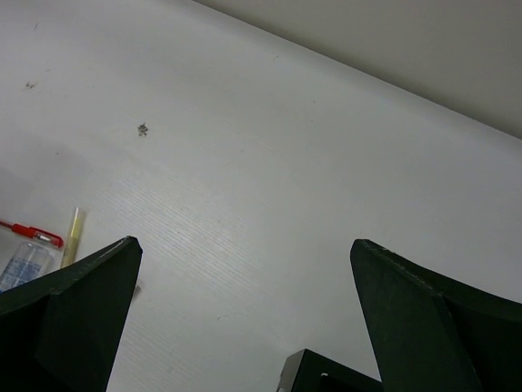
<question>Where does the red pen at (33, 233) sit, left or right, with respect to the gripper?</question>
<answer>left</answer>
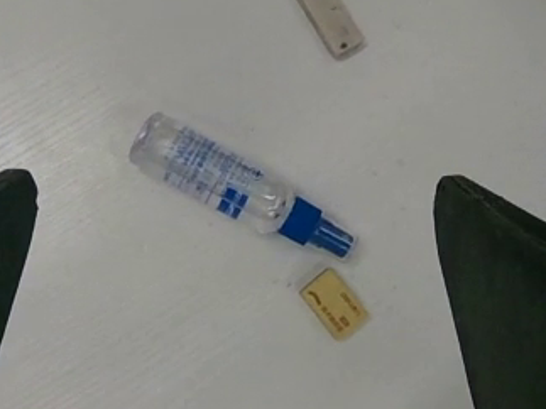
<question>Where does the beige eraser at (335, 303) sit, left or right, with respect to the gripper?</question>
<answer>right</answer>
